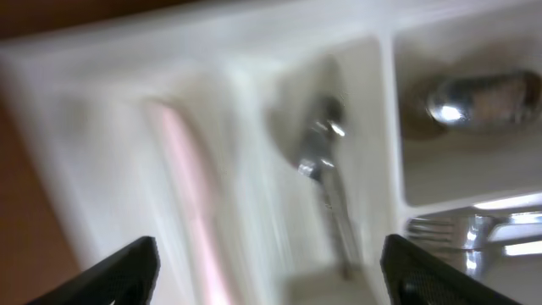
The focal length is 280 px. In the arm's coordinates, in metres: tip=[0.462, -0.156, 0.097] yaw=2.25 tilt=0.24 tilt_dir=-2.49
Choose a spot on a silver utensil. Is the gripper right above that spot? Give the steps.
Silver utensil: pixel (461, 231)
Going straight down, the gripper lands at: (269, 170)
Offset right in the image ~ 0.143 m
Offset up in the image ~ -0.045 m
Image right, in the arm's axes = (cos(yaw), sin(yaw)) = (cos(2.25), sin(2.25)) = (-0.628, 0.778)
Image up, in the arm's axes = (-sin(yaw), cos(yaw)) = (-0.778, -0.628)
Move = offset right * image right + offset up * image up = 0.143 * (-0.628, 0.778) + (-0.045) * (-0.778, -0.628) = (-0.055, 0.140) m
Target = tip + move = (0.462, -0.156) + (-0.055, 0.140) = (0.407, -0.016) m
Length of the move = sqrt((-0.055)**2 + 0.140**2) = 0.150 m
Lined up (within 0.02 m)? 0.150 >= 0.02, so no
